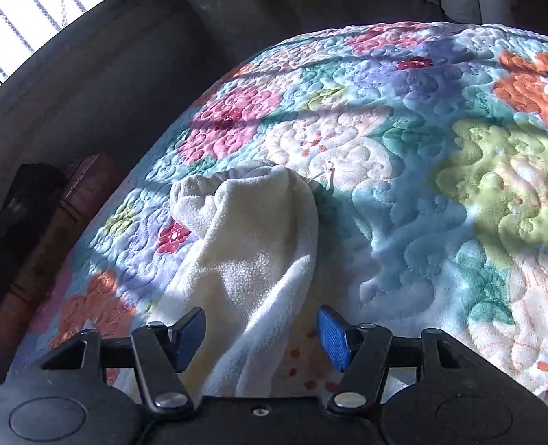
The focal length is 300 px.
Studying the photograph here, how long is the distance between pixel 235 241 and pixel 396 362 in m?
0.117

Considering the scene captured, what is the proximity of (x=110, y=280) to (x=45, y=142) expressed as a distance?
528 mm

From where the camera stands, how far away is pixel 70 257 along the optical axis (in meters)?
0.380

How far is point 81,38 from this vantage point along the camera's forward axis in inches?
22.84

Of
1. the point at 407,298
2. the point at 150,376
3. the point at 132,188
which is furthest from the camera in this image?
the point at 132,188

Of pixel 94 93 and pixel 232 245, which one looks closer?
pixel 232 245

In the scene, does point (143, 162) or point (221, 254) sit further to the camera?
point (143, 162)

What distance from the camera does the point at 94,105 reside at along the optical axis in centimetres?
63.7

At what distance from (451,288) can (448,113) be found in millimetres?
167

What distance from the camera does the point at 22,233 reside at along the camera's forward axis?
0.369 m

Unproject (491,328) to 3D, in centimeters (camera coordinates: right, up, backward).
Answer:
(12.4, -5.7, -13.1)

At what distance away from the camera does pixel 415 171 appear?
0.704 ft

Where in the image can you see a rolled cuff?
(223, 184)

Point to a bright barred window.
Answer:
(7, 31)

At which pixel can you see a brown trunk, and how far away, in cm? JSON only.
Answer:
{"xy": [60, 243], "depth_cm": 41.7}

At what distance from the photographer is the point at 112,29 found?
0.626 m

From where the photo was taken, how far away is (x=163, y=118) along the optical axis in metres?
0.766

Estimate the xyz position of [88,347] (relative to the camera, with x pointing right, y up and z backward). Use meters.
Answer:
(-0.050, -0.033, -0.066)

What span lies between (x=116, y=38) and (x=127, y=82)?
0.148m

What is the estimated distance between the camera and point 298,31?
0.739 meters
